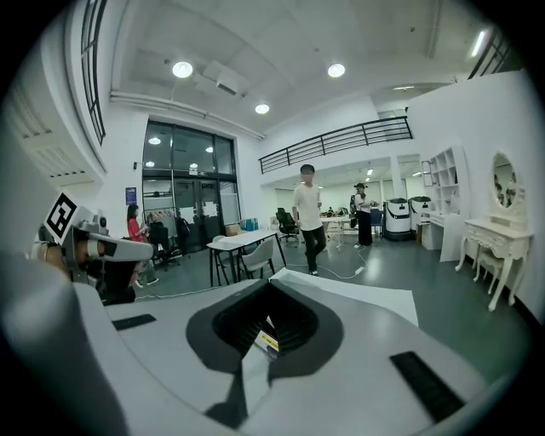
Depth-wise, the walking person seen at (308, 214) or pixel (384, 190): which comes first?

The walking person seen at (308, 214)

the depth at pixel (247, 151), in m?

5.749 m

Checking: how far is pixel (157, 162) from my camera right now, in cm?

325.0 cm

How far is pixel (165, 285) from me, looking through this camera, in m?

1.958 m

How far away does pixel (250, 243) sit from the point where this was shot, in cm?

182.4 cm

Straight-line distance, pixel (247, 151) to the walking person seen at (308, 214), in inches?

207.0 in

